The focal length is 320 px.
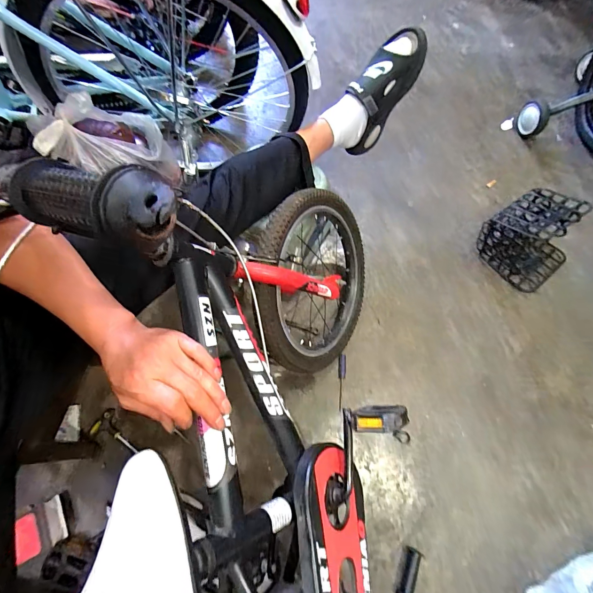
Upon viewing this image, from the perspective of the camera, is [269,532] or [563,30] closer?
[269,532]

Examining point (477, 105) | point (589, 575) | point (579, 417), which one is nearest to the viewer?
point (589, 575)

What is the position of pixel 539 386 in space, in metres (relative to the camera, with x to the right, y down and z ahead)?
(0.576, 0.207, 0.820)

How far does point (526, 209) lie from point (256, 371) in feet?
2.662

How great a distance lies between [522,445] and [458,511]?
0.205 m

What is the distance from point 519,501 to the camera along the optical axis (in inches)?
29.13

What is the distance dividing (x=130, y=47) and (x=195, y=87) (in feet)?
0.452

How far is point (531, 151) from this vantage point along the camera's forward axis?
108.4 cm

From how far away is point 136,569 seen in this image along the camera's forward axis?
28.3 cm

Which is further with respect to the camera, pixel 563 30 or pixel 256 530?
pixel 563 30

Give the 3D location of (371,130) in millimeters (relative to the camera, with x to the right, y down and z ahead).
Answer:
(176, -397, 739)

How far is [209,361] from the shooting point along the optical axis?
0.377 m

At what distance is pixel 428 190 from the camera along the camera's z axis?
100.1 centimetres

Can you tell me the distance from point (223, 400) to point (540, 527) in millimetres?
768

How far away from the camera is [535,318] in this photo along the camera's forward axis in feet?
2.883

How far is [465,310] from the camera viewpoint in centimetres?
87.5

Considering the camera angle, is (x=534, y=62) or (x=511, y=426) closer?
(x=511, y=426)

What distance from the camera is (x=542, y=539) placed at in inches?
28.55

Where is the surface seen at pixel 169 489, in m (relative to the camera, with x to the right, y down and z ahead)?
(-0.119, 0.177, 0.308)

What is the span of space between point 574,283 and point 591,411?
12.80 inches

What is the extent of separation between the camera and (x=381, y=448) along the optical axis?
75.9 centimetres

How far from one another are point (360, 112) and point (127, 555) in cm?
77.4

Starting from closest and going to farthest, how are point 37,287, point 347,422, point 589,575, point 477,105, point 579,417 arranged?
1. point 37,287
2. point 347,422
3. point 589,575
4. point 579,417
5. point 477,105
